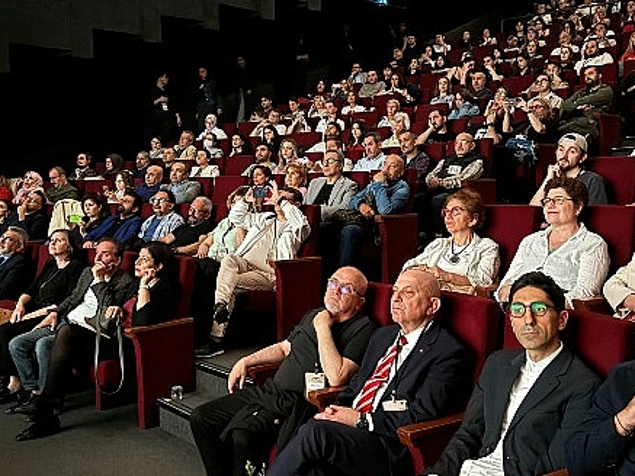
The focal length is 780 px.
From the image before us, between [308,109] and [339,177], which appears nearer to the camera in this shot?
[339,177]

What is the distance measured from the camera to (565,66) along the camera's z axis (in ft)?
15.6

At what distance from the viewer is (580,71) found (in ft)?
14.7

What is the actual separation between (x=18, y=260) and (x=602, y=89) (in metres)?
2.65

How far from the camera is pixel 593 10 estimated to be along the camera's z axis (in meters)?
6.44

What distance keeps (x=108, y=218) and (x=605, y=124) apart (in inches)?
88.4

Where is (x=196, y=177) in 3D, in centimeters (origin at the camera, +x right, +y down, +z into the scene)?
(-63, -32, 411)

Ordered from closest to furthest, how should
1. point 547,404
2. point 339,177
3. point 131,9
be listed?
point 547,404 < point 339,177 < point 131,9

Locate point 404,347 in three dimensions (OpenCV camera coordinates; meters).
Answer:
(0.18, 0.23, 1.63)

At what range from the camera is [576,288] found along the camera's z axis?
1866 mm

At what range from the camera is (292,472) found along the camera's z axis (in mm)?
1471

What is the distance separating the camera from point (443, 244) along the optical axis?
229cm

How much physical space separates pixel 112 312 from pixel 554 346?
1.54 meters

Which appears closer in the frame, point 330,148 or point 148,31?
point 330,148

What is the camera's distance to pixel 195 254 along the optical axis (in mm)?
3091

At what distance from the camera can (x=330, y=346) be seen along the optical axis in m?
1.79

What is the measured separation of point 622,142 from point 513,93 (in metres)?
1.06

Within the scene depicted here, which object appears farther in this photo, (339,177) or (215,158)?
(215,158)

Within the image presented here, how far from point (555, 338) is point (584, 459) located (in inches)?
9.8

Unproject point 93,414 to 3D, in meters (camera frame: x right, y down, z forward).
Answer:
(-0.71, 0.56, 2.50)

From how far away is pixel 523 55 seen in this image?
18.0 ft

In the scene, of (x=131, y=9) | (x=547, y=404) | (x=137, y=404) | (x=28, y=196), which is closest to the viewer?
(x=547, y=404)

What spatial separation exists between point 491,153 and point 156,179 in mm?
1806
